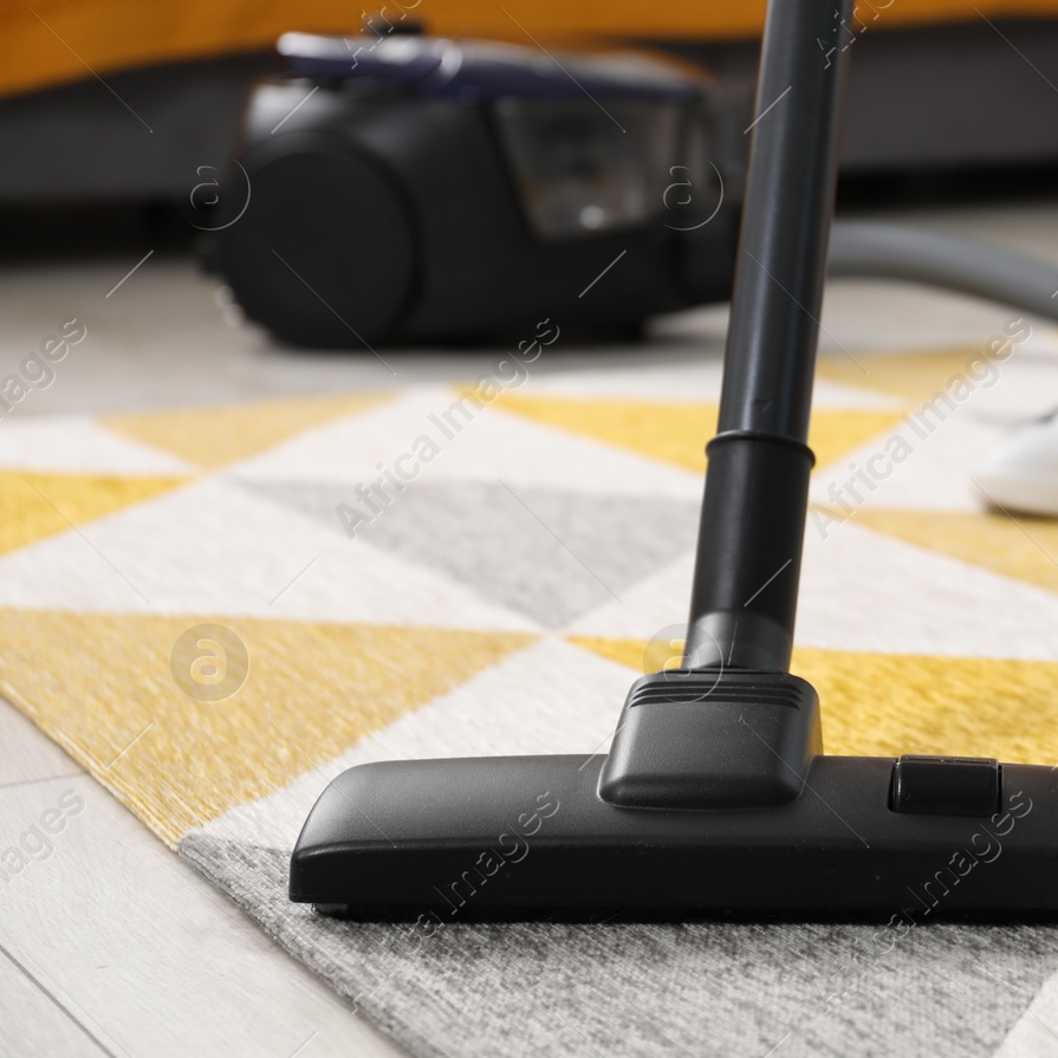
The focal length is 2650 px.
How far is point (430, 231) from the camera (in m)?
1.694
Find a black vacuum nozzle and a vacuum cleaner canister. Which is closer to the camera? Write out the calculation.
Black vacuum nozzle: at (688, 852), depth ~ 89.7 cm
Vacuum cleaner canister: at (475, 193), depth ~ 169.5 cm
Comparison: 89.7 < 169.5
Answer: black vacuum nozzle
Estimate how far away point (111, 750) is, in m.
1.023
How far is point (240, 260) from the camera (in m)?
1.713
